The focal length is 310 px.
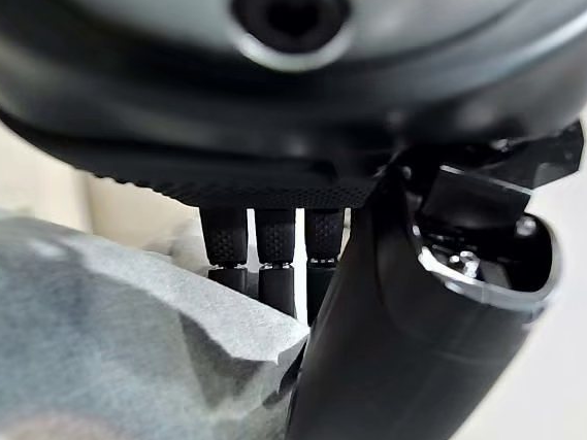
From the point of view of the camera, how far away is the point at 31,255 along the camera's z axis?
0.10 meters

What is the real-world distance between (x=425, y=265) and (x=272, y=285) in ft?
0.30

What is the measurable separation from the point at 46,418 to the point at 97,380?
0.041ft

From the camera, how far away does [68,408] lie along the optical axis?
0.260 feet

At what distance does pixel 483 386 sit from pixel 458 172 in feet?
0.15

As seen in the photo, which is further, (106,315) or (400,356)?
(106,315)

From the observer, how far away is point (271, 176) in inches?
2.62

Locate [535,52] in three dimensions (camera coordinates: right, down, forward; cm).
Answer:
(3.7, -2.5, 4.6)

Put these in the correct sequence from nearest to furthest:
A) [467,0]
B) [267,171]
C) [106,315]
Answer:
[467,0] → [267,171] → [106,315]

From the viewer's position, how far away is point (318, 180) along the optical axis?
0.230 ft

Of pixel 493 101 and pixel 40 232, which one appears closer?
pixel 493 101

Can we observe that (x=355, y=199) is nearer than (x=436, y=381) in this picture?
No

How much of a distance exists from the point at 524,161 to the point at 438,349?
42 mm

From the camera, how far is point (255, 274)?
0.14m

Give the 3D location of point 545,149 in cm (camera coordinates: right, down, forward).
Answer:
(5.1, -1.4, 6.1)

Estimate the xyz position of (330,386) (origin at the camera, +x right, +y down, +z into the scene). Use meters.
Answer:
(0.009, 0.042, 0.076)

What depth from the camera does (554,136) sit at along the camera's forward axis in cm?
6.0

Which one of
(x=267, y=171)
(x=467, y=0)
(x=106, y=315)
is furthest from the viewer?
(x=106, y=315)

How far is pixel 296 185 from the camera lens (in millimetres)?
72

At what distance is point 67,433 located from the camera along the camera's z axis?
0.08 m

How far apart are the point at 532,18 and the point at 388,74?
21mm

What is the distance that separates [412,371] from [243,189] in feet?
0.19

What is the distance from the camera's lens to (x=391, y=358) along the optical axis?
2.50 inches
